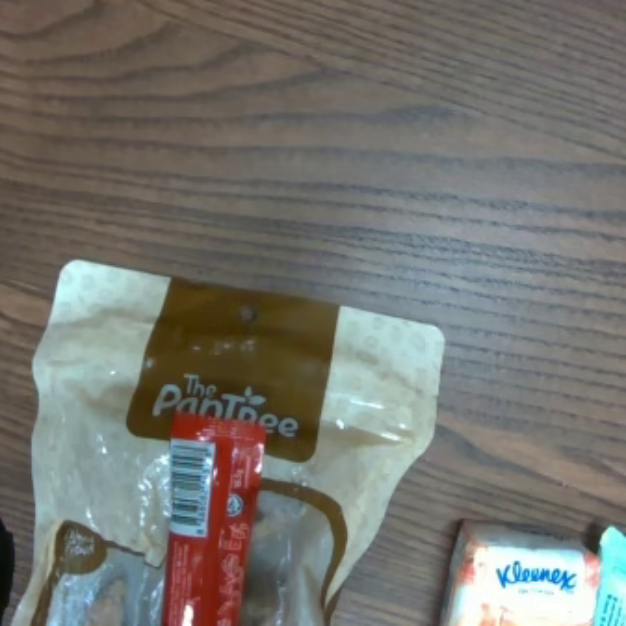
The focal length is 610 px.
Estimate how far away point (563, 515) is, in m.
0.250
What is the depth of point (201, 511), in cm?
20.9
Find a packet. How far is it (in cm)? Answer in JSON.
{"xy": [517, 617], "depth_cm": 22.4}
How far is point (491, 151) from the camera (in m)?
0.246
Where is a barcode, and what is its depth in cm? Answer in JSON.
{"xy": [192, 459], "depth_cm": 21.2}
